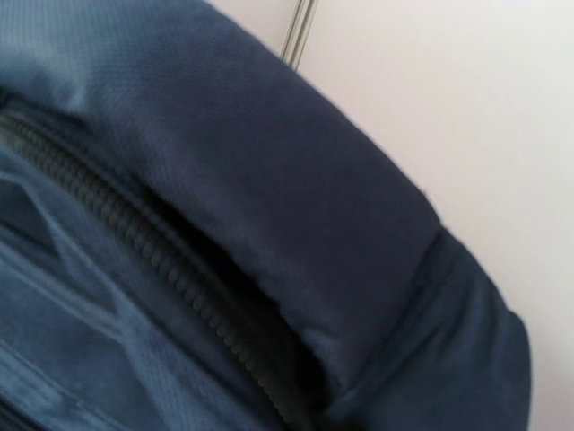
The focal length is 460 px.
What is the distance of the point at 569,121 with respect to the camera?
43.5 cm

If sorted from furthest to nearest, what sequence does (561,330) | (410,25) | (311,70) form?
1. (311,70)
2. (410,25)
3. (561,330)

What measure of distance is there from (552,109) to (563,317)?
22.6 cm

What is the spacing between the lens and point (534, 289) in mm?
481

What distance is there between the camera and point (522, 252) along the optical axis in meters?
0.495

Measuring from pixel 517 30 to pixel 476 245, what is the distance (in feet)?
0.873

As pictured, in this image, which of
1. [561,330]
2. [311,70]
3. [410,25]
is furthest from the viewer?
[311,70]

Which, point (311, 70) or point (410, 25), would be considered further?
point (311, 70)

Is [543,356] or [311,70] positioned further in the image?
[311,70]

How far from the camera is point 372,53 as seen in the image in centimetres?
71.2

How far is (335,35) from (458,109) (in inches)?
12.80

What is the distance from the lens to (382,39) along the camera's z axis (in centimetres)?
69.0

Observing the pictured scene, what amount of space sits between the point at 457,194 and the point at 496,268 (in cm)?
10.9

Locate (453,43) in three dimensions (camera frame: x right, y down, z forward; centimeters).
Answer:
(22.6, -23.3, 56.8)

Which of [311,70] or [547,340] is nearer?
[547,340]

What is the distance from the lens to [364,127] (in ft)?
2.432

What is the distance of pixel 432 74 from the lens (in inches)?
23.80

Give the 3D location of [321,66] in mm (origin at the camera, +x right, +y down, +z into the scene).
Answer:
(72, -287, 844)

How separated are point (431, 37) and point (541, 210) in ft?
0.944

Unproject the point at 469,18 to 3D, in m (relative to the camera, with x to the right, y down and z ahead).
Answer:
(0.240, -0.258, 0.539)

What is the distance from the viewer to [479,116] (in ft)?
1.773

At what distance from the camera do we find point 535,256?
479 millimetres

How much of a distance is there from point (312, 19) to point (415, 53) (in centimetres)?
30.8
